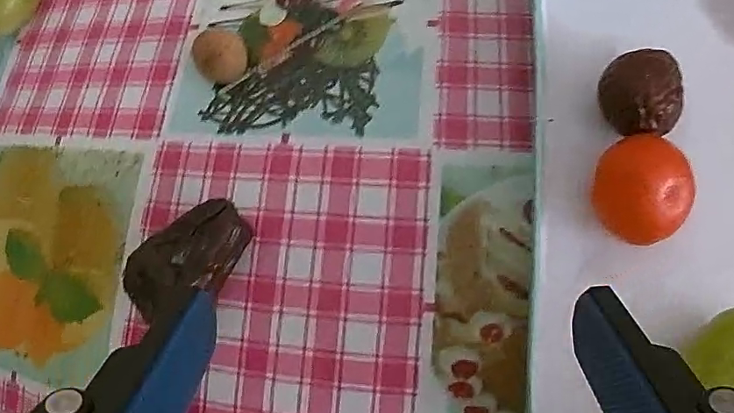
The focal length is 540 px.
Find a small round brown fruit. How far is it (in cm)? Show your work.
Location: (219, 52)
Endpoints: (217, 27), (221, 84)
Apparent size = sqrt((221 - 217)^2 + (84 - 27)^2) = 57 px
Actual size ≈ 2.5 cm
Distance from the camera = focal length * actual size / apparent size = 540 * 2.5 / 57 = 23.7 cm
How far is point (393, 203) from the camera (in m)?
0.208
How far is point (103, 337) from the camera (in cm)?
19.6
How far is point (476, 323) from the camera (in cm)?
18.9
